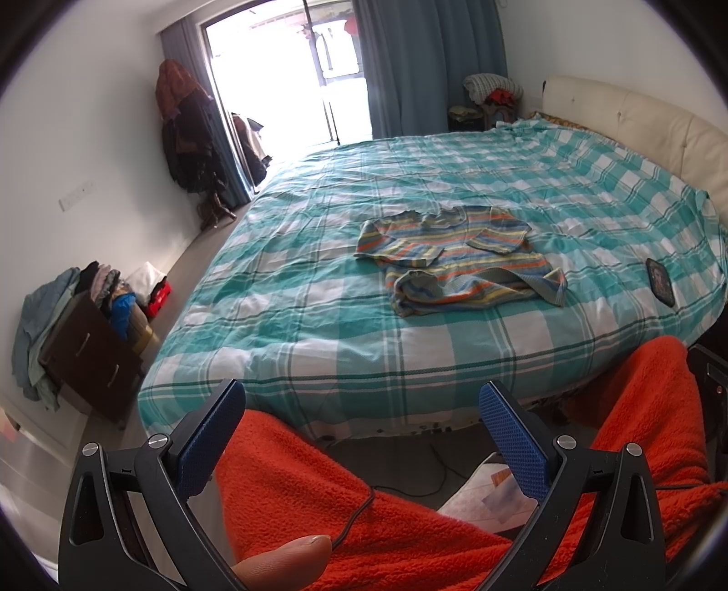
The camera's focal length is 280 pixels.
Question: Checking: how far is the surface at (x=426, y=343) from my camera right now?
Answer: 41.3 cm

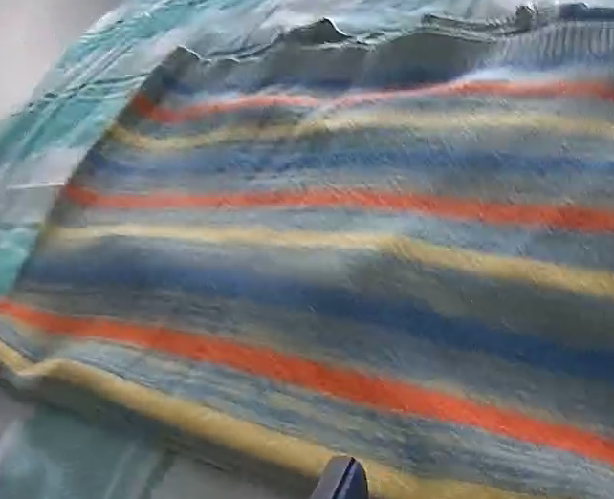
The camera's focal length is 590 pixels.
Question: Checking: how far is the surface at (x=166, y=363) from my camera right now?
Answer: 21.0 cm

